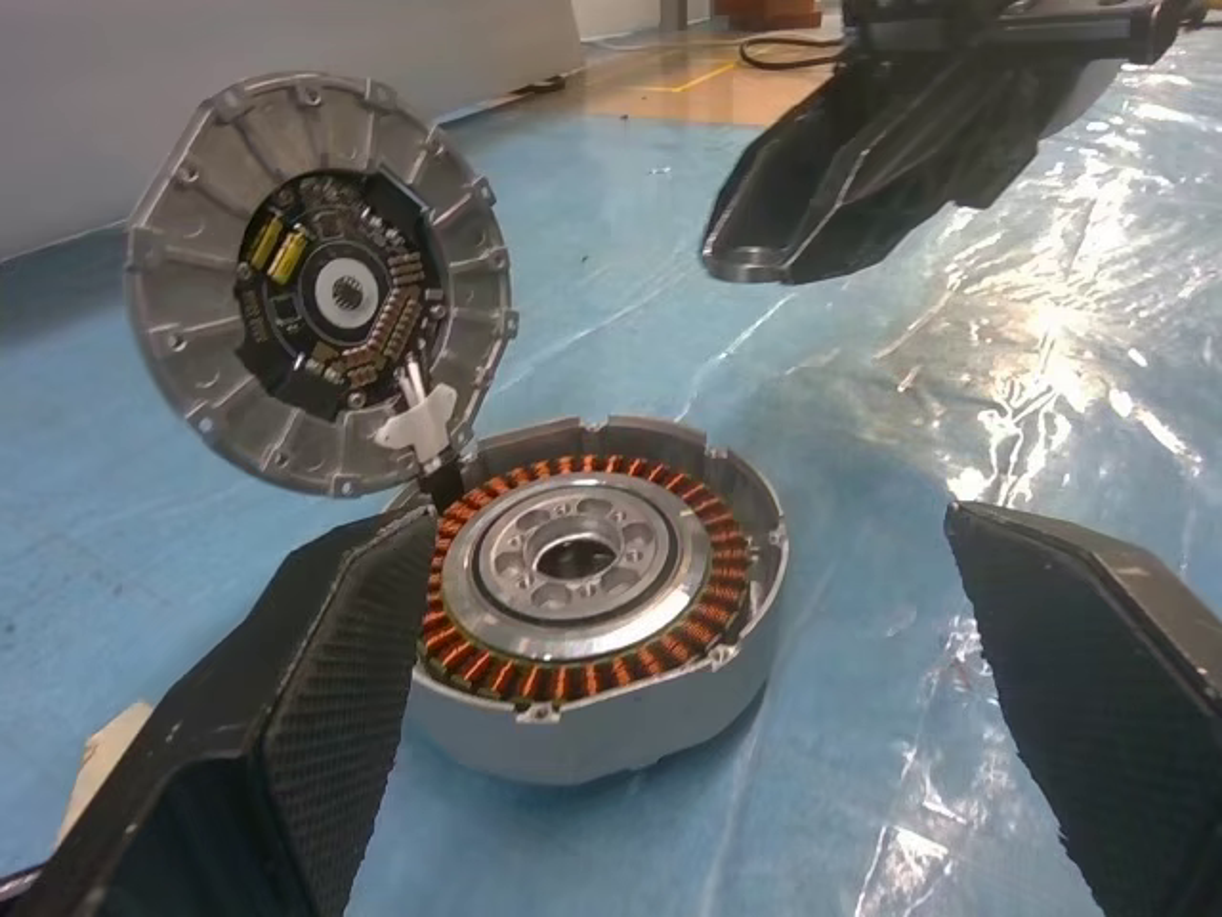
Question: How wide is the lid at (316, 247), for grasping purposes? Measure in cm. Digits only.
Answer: 8.4

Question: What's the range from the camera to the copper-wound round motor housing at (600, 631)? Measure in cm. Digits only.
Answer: 14.8

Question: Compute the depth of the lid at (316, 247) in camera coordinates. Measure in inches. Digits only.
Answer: 6.4

